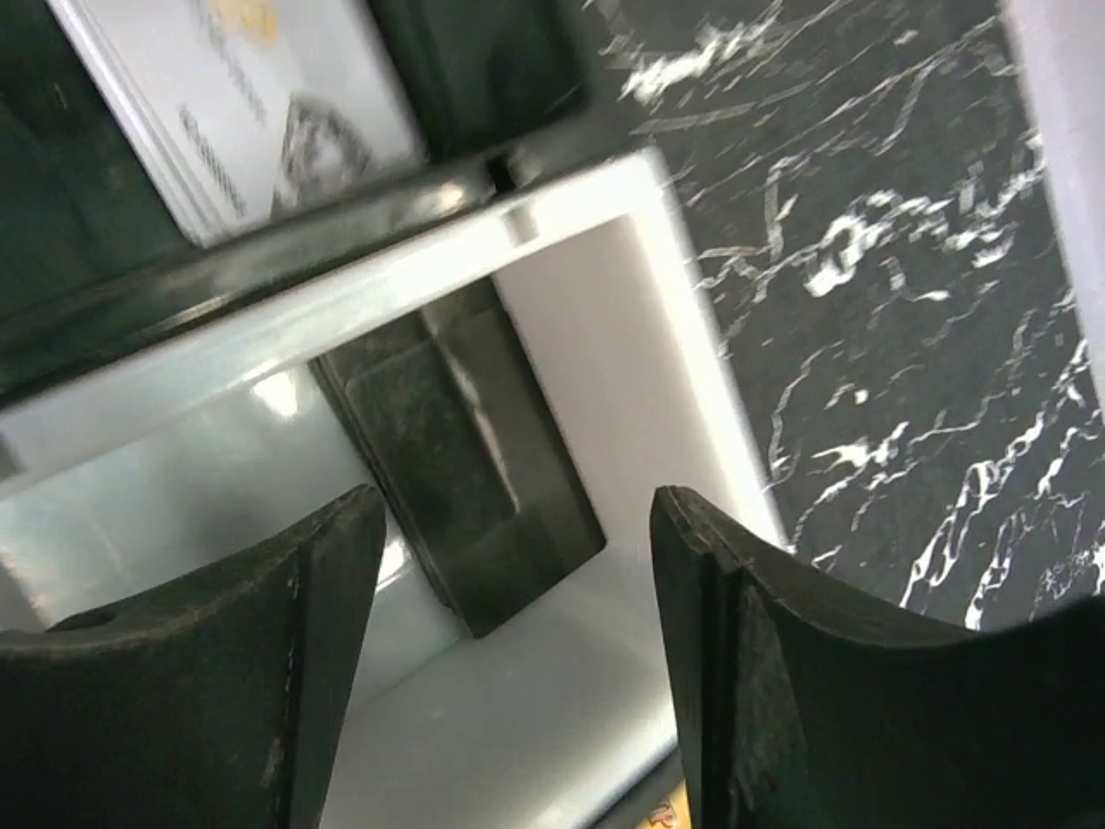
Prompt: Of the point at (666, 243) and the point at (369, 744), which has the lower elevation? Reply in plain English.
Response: The one that's lower is the point at (369, 744).

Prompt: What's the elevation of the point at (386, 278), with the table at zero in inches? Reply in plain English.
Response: Measured up from the table, the point at (386, 278) is at 3.0 inches.

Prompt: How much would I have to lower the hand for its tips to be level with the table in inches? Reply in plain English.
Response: The tool tip's height over the table is 2.3 inches.

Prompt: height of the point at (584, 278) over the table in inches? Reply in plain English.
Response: The point at (584, 278) is 2.3 inches above the table.

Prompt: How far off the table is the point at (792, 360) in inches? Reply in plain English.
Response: The point at (792, 360) is 0.0 inches above the table.

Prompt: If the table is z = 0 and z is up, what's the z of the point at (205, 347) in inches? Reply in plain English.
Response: Measured up from the table, the point at (205, 347) is at 3.0 inches.

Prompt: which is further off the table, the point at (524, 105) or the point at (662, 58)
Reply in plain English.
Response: Of the point at (524, 105) and the point at (662, 58), the point at (524, 105) is higher.

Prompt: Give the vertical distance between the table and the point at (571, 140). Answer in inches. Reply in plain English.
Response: Relative to the table, the height of the point at (571, 140) is 2.9 inches.

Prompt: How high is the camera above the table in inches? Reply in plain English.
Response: The camera is 7.5 inches above the table.

